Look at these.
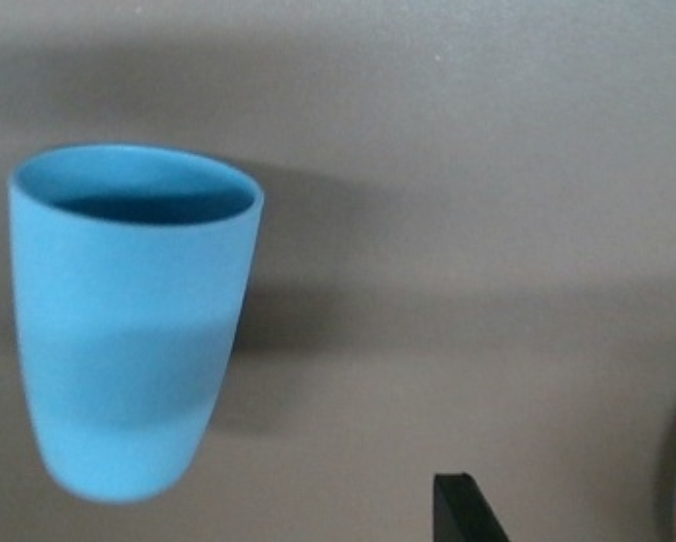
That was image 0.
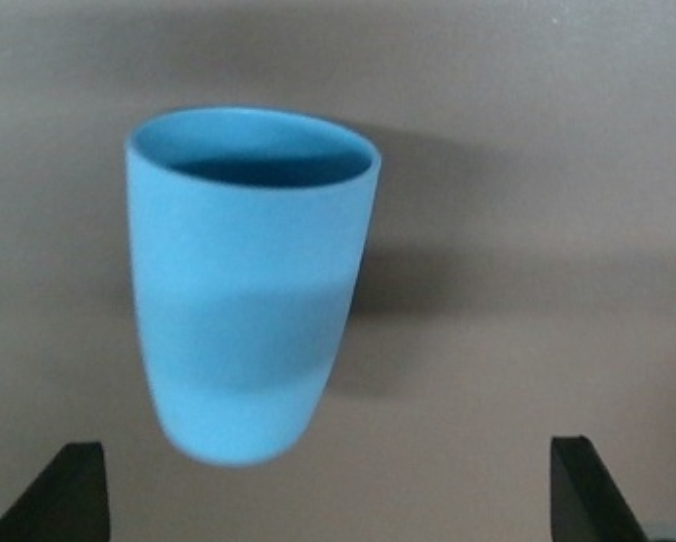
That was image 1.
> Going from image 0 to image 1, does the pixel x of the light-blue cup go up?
Yes
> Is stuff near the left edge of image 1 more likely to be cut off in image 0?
Yes
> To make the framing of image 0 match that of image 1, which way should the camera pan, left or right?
Left
